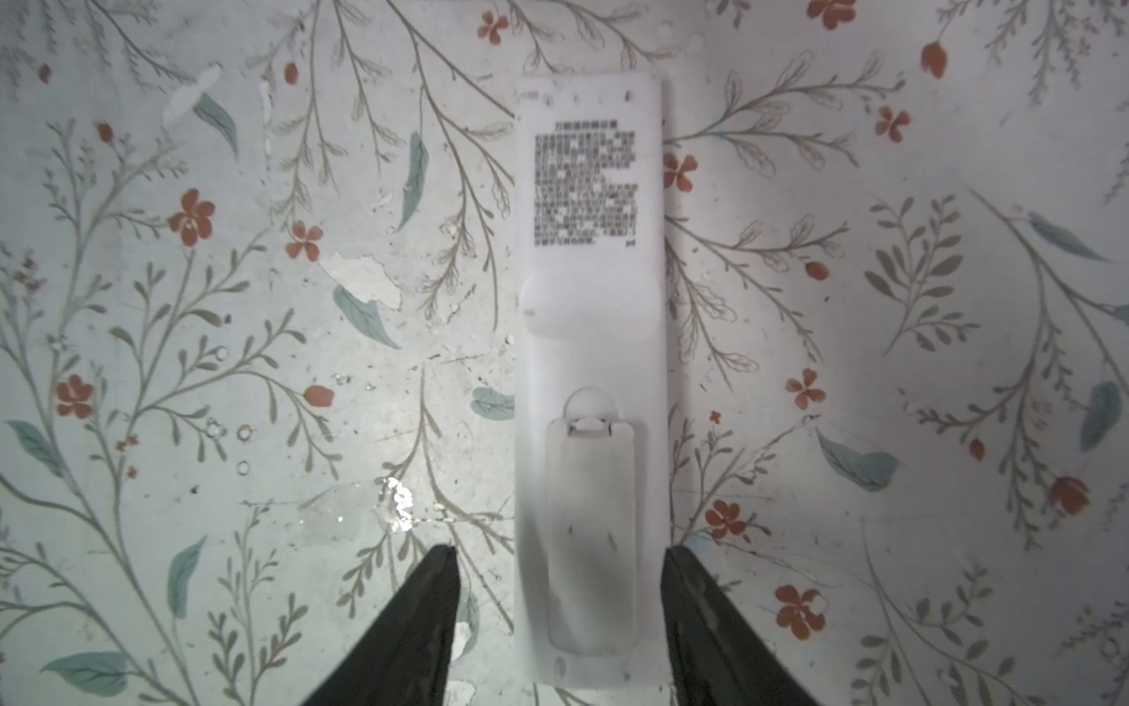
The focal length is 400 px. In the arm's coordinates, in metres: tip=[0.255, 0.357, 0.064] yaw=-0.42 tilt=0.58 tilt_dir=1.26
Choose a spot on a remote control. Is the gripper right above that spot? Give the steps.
Remote control: at (590, 366)
Going straight down, the gripper lands at: (561, 535)
Error right in the picture ≈ 0.009 m
Error up in the picture ≈ 0.047 m
Picture right, in the arm's axes = (cos(yaw), sin(yaw)) = (cos(-0.42), sin(-0.42)) = (0.913, -0.408)
Picture up, in the arm's axes = (-sin(yaw), cos(yaw)) = (0.408, 0.913)
Move = error right × picture right + error up × picture up = 0.009 × (0.913, -0.408) + 0.047 × (0.408, 0.913) = (0.027, 0.039) m
New position = tip + move = (0.255, 0.357) + (0.027, 0.039) = (0.282, 0.396) m
Distance to move = √(0.027² + 0.039²) = 0.047 m
Lined up (within 0.02 m)? 0.047 ≥ 0.02, so no
